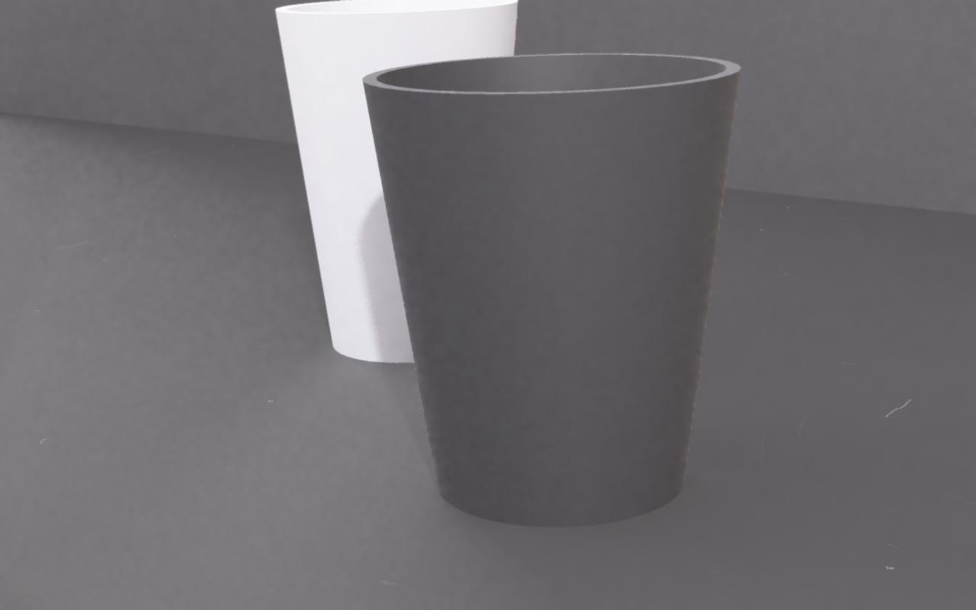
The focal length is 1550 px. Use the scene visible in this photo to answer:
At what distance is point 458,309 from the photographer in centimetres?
31.9

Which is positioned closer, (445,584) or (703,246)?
(445,584)

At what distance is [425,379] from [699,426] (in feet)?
0.284

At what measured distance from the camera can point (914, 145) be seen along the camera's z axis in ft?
2.125

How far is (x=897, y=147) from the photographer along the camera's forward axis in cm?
65.3

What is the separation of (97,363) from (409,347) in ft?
0.313

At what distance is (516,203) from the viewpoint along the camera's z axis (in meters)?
0.305

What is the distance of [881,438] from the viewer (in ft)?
1.238

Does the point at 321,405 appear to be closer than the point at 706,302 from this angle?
No

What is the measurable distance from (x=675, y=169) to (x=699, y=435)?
0.097 meters

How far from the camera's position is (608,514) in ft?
1.086

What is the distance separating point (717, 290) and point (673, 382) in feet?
0.662

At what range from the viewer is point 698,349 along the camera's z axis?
33.7cm

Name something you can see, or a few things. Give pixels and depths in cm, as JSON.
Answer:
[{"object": "cup", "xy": [556, 270], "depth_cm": 30.9}]

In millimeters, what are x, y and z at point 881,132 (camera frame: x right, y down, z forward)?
(167, -73, 657)

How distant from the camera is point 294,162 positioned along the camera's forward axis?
83.4 centimetres

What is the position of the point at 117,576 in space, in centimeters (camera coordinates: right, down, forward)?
(-7.5, 5.5, 31.3)

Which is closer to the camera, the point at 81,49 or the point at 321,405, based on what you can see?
the point at 321,405
